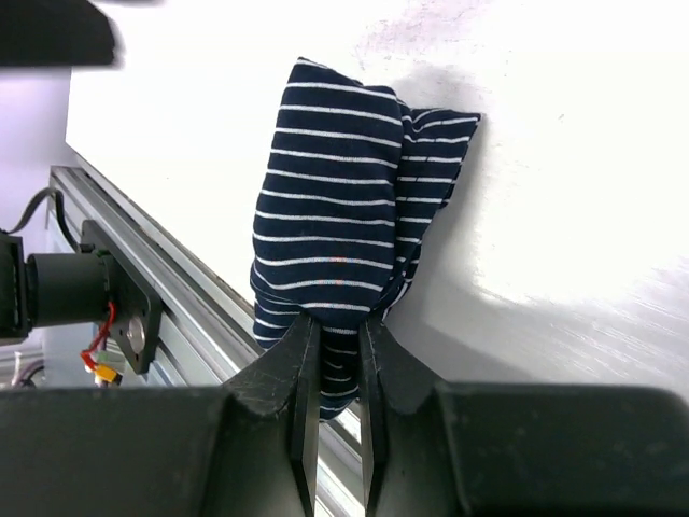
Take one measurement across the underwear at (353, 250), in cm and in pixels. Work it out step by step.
Physical size ≈ 5.6 cm
Edge pixels: (254, 215), (414, 272)
Size in pixels = sqrt((414 - 254)^2 + (272 - 215)^2) = 170 px
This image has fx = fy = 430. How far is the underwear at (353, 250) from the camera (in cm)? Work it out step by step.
Distance = focal length * physical size / size in pixels = 430 * 5.6 / 170 = 14.2 cm
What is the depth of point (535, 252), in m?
0.126
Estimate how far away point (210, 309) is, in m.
0.289
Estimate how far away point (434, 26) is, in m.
0.151
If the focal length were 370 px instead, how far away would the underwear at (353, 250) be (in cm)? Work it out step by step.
Distance = focal length * physical size / size in pixels = 370 * 5.6 / 170 = 12.2 cm
